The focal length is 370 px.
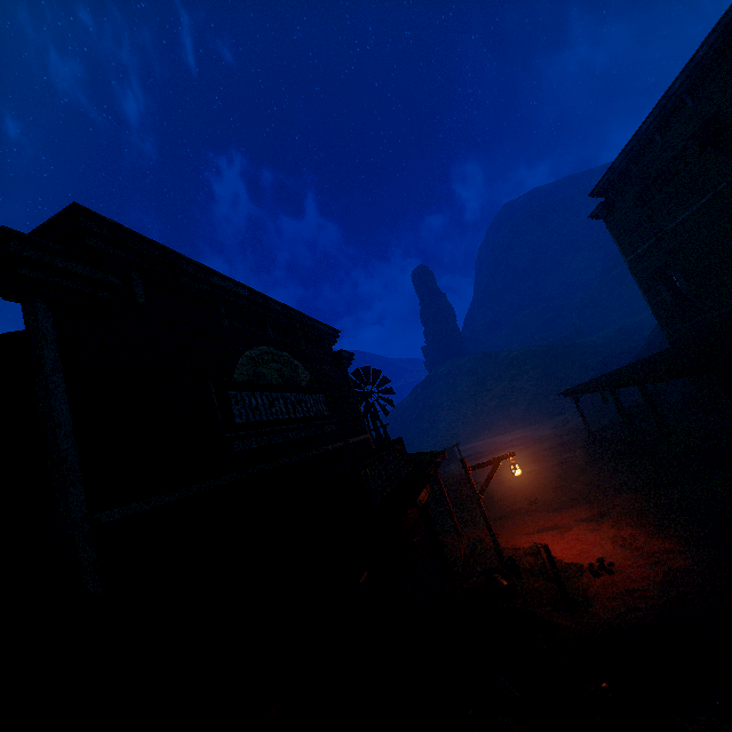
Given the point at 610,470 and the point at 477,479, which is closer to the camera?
the point at 610,470

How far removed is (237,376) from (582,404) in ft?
128

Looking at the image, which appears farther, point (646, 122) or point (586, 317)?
point (586, 317)

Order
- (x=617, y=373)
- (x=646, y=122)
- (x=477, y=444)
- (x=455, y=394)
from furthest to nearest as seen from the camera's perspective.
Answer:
(x=455, y=394)
(x=477, y=444)
(x=617, y=373)
(x=646, y=122)

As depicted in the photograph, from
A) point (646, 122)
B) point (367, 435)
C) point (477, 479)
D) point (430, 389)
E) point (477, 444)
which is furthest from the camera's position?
point (430, 389)

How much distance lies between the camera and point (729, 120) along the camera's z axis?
1177cm

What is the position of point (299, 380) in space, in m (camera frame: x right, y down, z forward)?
(-1.76, 0.38, 9.60)

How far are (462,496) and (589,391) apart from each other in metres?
8.34

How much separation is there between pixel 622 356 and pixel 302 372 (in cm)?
5452

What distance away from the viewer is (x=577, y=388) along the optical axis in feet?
66.4

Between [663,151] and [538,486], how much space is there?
1520 centimetres

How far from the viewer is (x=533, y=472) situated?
21109 mm

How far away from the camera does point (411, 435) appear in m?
71.4

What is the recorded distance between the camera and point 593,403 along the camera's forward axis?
35000mm

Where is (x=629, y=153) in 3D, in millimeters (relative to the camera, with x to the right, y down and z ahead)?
(11339, -9126, 15742)

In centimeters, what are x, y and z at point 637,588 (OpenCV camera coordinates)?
(588, 482, 792)

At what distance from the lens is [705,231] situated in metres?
13.9

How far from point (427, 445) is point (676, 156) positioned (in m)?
54.4

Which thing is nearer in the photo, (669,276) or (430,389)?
(669,276)

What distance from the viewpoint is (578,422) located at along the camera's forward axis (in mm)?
33531

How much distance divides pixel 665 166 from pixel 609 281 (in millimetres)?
70712

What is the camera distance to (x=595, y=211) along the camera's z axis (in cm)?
1900

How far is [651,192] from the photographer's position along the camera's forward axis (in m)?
15.6
